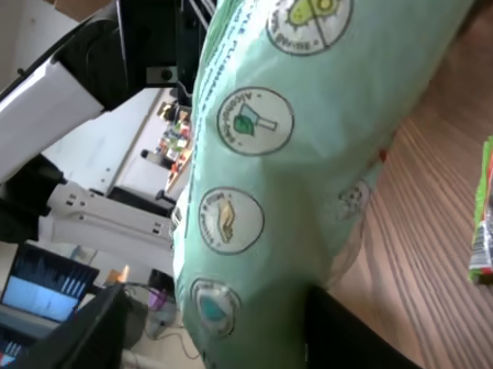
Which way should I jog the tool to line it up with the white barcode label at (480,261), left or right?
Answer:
right
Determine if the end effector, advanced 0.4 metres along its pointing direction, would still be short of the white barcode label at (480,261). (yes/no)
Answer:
no
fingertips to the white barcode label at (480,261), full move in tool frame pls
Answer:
right 0.215 metres, down 0.115 metres, forward 0.161 metres
